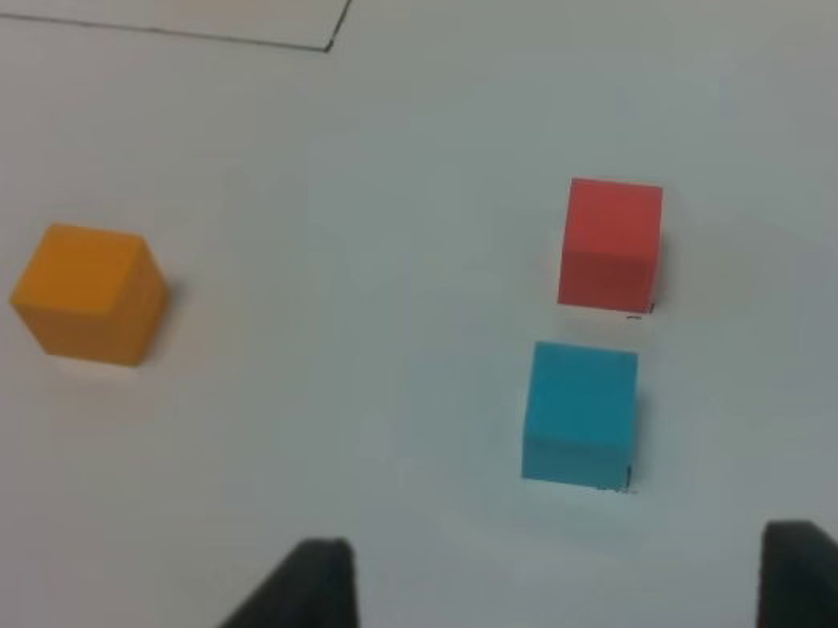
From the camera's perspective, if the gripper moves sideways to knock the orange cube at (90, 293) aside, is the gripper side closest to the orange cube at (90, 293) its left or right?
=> left
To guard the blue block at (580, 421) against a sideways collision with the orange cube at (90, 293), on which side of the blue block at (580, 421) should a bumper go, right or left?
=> left
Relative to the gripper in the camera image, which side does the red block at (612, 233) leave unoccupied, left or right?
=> left
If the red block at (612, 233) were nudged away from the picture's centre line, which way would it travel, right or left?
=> right
